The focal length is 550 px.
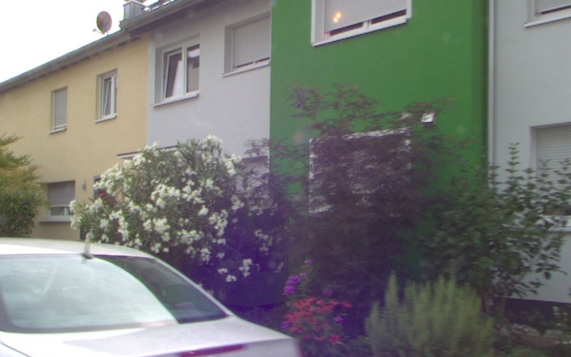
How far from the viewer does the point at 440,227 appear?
680cm

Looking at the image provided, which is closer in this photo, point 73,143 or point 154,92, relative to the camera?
point 154,92

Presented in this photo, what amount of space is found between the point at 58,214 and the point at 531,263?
1425cm

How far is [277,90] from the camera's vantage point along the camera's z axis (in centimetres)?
980

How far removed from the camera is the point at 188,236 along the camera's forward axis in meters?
6.40

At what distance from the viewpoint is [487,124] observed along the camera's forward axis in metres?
7.87

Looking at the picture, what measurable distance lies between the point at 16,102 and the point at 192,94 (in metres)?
8.94

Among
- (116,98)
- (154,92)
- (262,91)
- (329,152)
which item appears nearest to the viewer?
(329,152)

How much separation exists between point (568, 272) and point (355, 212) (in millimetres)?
2809

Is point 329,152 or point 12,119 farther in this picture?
point 12,119

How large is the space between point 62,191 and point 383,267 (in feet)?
40.7

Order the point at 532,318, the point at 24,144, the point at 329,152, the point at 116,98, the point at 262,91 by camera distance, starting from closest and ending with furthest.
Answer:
the point at 329,152
the point at 532,318
the point at 262,91
the point at 116,98
the point at 24,144

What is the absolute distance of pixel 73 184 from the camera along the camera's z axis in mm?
15772

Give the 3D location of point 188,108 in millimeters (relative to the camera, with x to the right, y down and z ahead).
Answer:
(-2152, -1479, 12209)

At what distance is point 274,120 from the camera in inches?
387

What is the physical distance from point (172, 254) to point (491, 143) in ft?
14.8

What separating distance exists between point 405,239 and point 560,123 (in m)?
2.43

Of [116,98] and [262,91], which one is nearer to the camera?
[262,91]

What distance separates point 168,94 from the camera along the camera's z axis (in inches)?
523

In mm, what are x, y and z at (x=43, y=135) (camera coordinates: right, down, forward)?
(-7444, -1275, 16696)

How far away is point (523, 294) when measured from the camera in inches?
285

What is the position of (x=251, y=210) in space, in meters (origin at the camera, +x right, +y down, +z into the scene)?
(-0.43, 0.39, 7.05)

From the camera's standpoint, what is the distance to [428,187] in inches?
263
